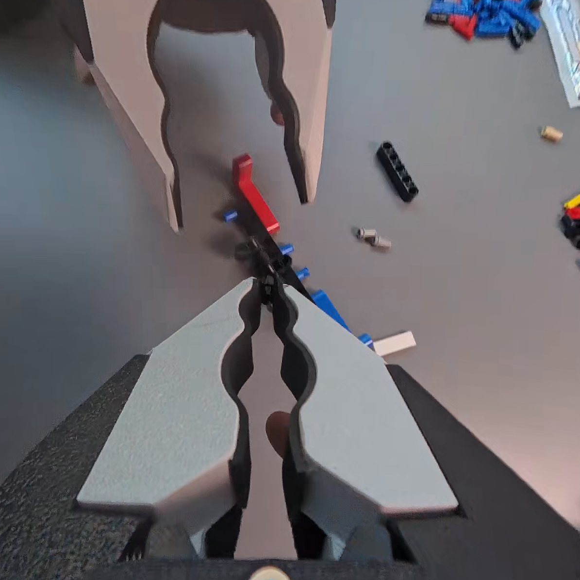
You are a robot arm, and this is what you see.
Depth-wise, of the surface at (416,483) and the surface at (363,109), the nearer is the surface at (416,483).
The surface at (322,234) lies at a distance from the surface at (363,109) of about 3.7 in.
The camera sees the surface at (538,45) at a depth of 12.1 in.
